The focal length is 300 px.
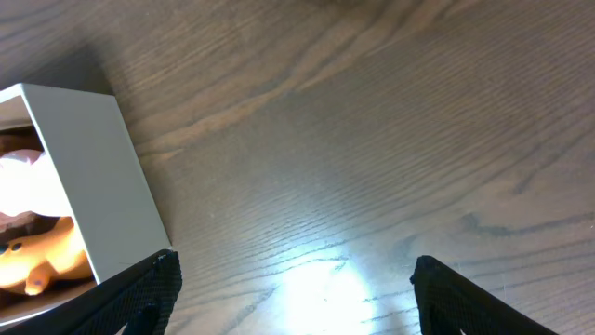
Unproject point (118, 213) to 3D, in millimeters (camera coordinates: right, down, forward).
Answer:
(-167, 45, 285)

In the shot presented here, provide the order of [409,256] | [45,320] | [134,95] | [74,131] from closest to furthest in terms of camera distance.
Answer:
[45,320]
[74,131]
[409,256]
[134,95]

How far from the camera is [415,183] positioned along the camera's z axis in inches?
11.67

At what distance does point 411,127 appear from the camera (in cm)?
29.1

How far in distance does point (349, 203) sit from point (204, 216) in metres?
0.16

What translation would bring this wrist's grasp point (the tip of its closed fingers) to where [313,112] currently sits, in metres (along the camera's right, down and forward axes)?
(0.019, -0.089, 0.209)

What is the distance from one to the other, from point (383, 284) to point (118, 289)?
0.966 ft

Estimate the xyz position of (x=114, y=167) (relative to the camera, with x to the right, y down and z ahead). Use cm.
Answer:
(-18.1, 0.2, 30.2)

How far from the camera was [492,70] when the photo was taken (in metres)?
0.27

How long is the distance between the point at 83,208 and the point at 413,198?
299 millimetres

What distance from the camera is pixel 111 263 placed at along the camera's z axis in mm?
257

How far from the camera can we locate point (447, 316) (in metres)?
0.08

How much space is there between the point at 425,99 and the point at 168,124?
0.27 meters

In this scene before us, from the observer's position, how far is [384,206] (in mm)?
304

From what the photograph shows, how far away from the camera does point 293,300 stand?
1.087 ft

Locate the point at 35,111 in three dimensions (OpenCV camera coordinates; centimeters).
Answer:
(-20.9, -4.4, 24.1)

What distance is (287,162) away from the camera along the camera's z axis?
31.4cm

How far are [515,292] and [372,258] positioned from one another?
14.1cm

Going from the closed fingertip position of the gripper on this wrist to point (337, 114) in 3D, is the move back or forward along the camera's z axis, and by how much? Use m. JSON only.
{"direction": "forward", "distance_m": 0.206}

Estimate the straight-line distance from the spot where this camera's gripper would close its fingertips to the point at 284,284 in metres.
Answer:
0.25

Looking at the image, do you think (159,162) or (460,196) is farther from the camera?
(159,162)

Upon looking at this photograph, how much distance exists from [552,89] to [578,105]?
26mm

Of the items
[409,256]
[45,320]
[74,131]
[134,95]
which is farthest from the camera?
[134,95]

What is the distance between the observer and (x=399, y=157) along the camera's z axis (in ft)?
0.97

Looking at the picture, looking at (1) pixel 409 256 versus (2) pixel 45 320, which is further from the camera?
(1) pixel 409 256

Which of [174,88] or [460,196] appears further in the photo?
[174,88]

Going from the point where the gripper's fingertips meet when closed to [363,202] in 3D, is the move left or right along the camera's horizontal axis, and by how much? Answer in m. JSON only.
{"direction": "right", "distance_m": 0.070}
